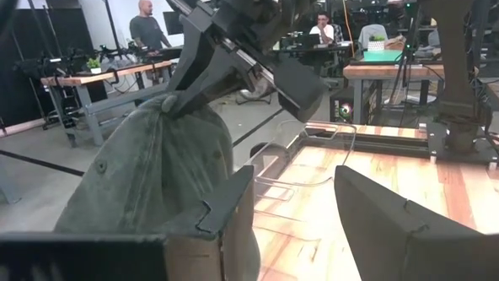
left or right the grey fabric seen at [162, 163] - Left.
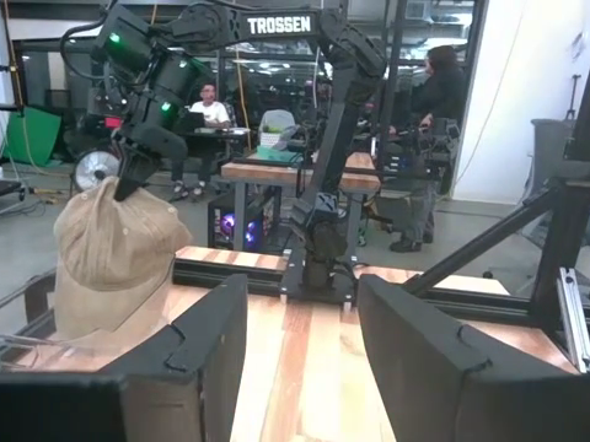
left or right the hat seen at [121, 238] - Left.
